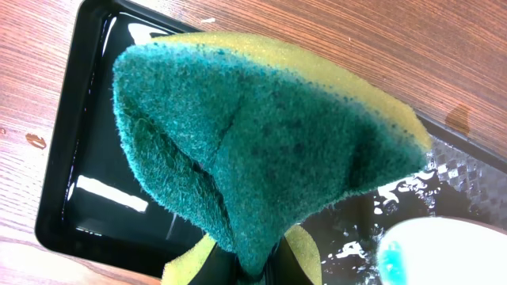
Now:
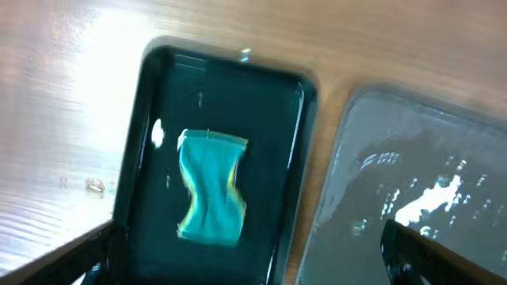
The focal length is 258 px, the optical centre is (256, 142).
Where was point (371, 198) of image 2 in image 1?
hidden
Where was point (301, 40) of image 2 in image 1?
[275, 17]
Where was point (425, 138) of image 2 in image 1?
hidden
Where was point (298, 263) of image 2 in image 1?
hidden
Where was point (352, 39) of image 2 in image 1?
[334, 24]
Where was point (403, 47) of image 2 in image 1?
[390, 44]
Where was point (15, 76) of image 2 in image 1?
out of view
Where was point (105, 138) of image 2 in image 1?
[48, 94]
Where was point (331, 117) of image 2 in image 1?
hidden
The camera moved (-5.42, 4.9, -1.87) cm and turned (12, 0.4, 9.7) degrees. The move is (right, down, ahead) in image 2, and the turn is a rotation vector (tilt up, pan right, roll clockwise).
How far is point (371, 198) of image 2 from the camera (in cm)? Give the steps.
Match in image 1: hidden, so can't triangulate
Depth ≈ 32.2 cm
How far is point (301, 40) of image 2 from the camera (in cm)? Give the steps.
Match in image 1: (275, 17)
Lens distortion: small
Without the rotation = (275, 17) rotated by (-12, -0.4, -9.7) degrees = (256, 77)
Parallax in x = 256 − 301 = -45 px
Pixels from centre = 256 − 256 = 0 px
Depth = (focal length × move right − pixels from centre × move ahead) ÷ parallax = (258 × (-5.42) − 0 × (-1.87)) ÷ (-45) = (-1398.36 − 0) ÷ (-45) = -1398.36 ÷ (-45) = 31.1 cm
